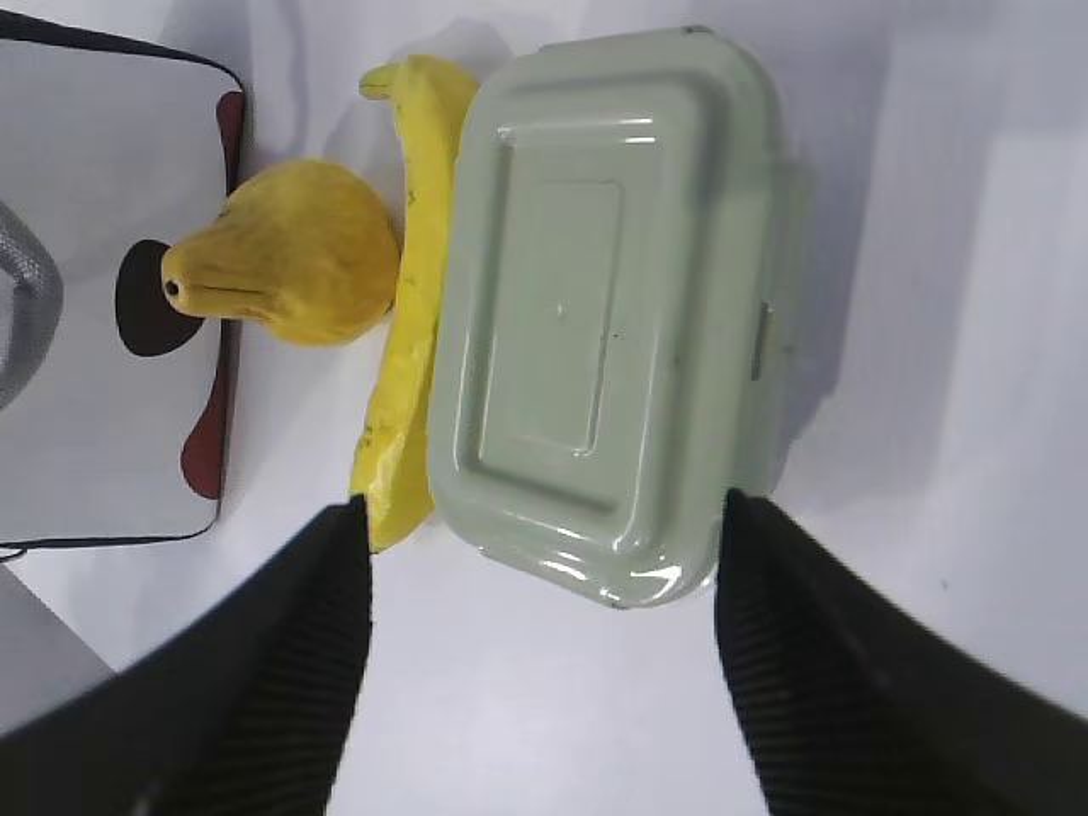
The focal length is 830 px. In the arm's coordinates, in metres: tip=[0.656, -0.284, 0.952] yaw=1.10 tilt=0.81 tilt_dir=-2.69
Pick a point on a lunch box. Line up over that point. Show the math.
Lunch box: pixel (604, 305)
Going straight down, the gripper lands at: (862, 474)
Gap right in the picture ≈ -0.045 m
Gap up in the picture ≈ 0.046 m
Picture right, in the arm's axes = (cos(yaw), sin(yaw)) = (cos(1.10), sin(1.10)) = (0.454, 0.891)
Picture up, in the arm's axes = (-sin(yaw), cos(yaw)) = (-0.891, 0.454)
Move = gap right · picture right + gap up · picture up = -0.045 · (0.454, 0.891) + 0.046 · (-0.891, 0.454) = (-0.061, -0.019) m
New position = tip + move = (0.656, -0.284) + (-0.061, -0.019) = (0.595, -0.303) m
Distance to move = √((-0.061)² + (-0.019)²) = 0.064 m
Lined up before the move (within 0.02 m)? 0.064 ≥ 0.02, so no
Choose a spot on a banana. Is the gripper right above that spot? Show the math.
Banana: pixel (410, 322)
Going straight down, the gripper lands at: (862, 474)
Gap right in the picture ≈ -0.144 m
Gap up in the picture ≈ 0.049 m
Picture right, in the arm's axes = (cos(yaw), sin(yaw)) = (cos(1.10), sin(1.10)) = (0.454, 0.891)
Picture up, in the arm's axes = (-sin(yaw), cos(yaw)) = (-0.891, 0.454)
Move = gap right · picture right + gap up · picture up = -0.144 · (0.454, 0.891) + 0.049 · (-0.891, 0.454) = (-0.109, -0.106) m
New position = tip + move = (0.656, -0.284) + (-0.109, -0.106) = (0.547, -0.390) m
Distance to move = √((-0.109)² + (-0.106)²) = 0.152 m
Lined up (within 0.02 m)? 0.152 ≥ 0.02, so no
